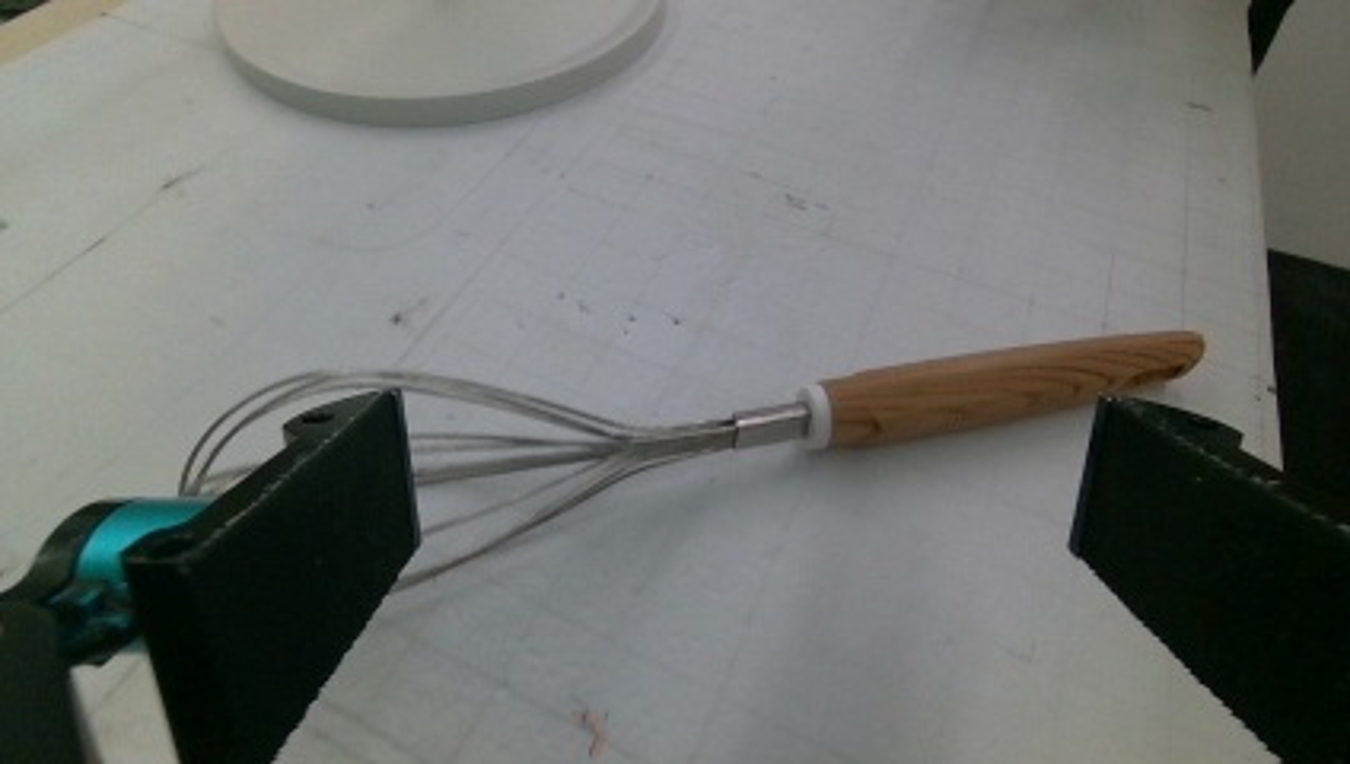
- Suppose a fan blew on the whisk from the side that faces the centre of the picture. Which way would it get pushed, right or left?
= right
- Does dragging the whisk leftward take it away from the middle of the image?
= no
